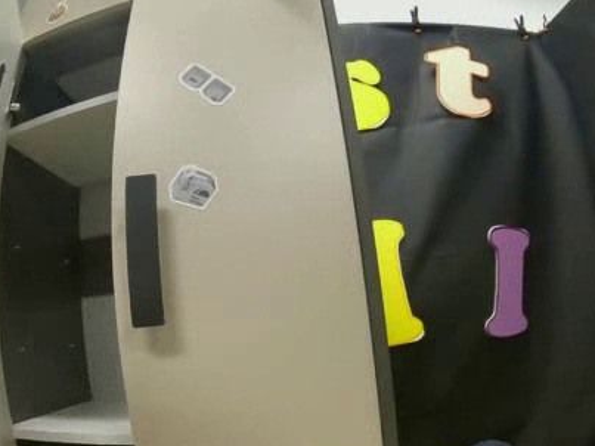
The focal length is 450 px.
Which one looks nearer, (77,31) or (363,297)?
(363,297)

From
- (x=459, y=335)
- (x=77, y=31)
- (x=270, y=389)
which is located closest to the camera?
(x=270, y=389)

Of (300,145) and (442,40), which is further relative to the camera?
(442,40)

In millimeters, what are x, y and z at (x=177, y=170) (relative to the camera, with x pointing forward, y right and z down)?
(378, -103, -55)

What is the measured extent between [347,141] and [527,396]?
2.813 feet

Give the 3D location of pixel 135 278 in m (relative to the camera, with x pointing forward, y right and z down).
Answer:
(0.331, -0.127, 0.044)

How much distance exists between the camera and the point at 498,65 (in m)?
1.076

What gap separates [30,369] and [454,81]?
116.3 centimetres

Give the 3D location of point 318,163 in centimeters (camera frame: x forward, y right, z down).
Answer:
(41.2, 1.8, -6.4)

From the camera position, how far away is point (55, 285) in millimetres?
689

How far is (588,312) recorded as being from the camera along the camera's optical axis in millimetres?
895

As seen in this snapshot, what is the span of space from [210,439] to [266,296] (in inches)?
5.66

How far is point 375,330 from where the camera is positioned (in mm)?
383

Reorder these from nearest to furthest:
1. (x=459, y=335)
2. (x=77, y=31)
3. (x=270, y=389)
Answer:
(x=270, y=389) < (x=77, y=31) < (x=459, y=335)

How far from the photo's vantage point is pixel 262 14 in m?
0.449

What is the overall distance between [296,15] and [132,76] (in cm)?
19.9

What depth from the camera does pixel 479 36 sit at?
110.2 cm

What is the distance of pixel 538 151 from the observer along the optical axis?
3.325ft

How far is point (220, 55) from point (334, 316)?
0.314 m

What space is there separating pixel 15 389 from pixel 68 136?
1.406 feet

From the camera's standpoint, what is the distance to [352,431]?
0.349m

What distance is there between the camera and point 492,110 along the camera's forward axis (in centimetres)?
104.0

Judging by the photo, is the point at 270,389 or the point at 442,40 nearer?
the point at 270,389
